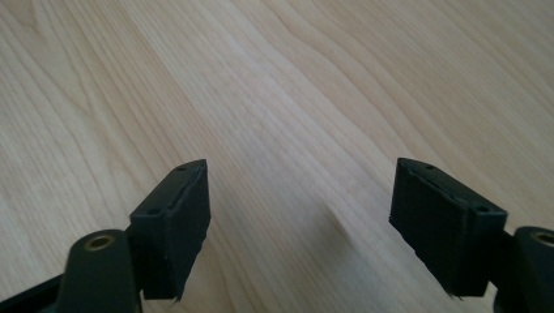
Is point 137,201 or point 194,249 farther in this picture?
point 137,201

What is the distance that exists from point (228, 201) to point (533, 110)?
0.627 ft

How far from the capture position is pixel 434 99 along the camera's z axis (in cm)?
16.0

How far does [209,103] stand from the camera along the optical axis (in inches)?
5.26

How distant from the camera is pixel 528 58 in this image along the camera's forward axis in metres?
0.19

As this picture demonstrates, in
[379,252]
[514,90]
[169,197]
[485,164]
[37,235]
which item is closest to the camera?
[169,197]

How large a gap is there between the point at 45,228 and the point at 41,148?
1.27 inches

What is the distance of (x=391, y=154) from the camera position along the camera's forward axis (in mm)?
143

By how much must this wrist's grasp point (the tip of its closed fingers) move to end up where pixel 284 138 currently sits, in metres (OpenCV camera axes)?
(-0.005, -0.015, 0.022)

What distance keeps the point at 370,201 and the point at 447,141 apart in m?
0.06

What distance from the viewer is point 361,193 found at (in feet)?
0.44

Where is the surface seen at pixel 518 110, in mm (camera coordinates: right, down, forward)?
(145, -28, 170)

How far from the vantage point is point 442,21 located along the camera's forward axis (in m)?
0.19

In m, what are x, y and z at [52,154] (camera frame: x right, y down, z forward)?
(-0.088, -0.001, 0.111)

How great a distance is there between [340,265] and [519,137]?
13.3cm

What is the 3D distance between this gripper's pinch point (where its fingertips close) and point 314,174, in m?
0.02

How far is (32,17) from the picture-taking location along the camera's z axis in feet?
0.43

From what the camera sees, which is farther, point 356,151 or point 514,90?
point 514,90

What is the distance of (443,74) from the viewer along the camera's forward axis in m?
0.17

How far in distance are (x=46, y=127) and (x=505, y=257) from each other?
15.6cm

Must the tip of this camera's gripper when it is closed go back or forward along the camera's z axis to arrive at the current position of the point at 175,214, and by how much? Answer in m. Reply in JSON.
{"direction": "back", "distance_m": 0.047}

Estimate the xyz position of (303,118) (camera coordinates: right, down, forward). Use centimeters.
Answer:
(1.3, -1.9, 14.1)

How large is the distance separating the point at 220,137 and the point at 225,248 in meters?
0.05

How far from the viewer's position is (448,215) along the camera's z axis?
2.73 inches

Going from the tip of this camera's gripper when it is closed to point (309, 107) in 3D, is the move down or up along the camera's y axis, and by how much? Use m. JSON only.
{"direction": "up", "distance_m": 0.031}

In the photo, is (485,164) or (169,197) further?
(485,164)

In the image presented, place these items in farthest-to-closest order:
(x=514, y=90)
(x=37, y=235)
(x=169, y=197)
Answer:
(x=514, y=90), (x=37, y=235), (x=169, y=197)
